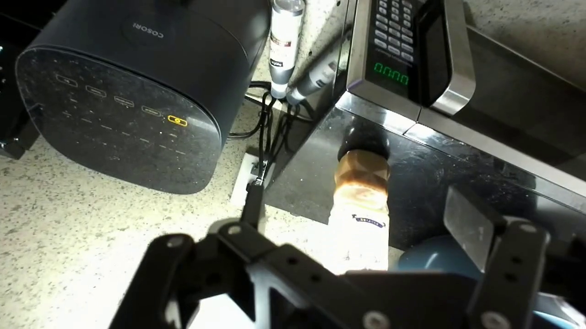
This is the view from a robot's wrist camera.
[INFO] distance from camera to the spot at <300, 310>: 0.081 m
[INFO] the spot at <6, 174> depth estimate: 0.806 m
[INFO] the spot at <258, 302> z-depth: 0.098 m
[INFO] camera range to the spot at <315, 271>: 0.088 m
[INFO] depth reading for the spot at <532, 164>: 0.363 m
